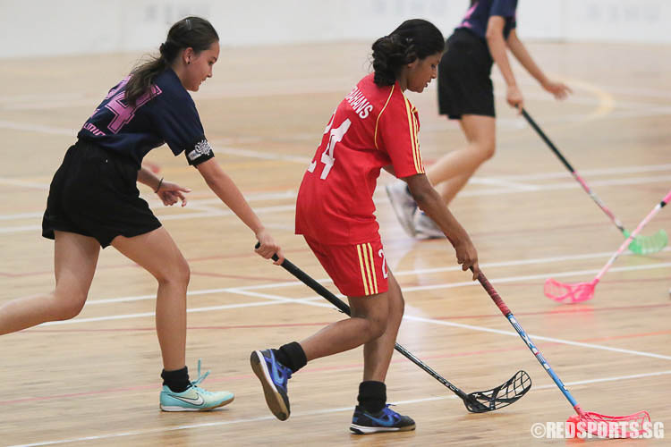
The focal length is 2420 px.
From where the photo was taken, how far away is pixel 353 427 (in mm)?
8641

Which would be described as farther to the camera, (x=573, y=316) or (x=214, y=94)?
(x=214, y=94)

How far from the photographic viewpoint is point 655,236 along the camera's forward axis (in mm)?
14594

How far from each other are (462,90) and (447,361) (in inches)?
209

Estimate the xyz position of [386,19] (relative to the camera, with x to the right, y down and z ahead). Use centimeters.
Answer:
(108, -438, 5181)

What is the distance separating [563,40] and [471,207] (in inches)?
1192

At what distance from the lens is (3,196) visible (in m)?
19.4

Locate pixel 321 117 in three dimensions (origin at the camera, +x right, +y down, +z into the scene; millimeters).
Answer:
(-167, -1278, 29109)

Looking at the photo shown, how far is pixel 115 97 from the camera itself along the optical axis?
8.85m

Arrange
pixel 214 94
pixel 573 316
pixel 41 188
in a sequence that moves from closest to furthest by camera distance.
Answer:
pixel 573 316
pixel 41 188
pixel 214 94

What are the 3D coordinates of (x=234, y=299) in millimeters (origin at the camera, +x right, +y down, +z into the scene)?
(-537, 408, 12891)

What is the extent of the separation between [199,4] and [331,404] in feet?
134

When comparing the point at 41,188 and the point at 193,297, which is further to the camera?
the point at 41,188

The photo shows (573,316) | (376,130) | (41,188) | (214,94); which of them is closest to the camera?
(376,130)

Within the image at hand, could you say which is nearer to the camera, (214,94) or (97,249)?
(97,249)

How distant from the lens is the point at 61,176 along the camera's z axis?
8.93 m

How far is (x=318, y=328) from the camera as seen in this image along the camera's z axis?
1160 centimetres

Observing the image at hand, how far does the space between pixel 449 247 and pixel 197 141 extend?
7097 millimetres

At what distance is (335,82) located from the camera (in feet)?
121

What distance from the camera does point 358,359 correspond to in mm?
10625

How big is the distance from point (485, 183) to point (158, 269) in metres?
10.9

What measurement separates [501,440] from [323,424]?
78 cm

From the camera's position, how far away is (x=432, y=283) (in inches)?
534
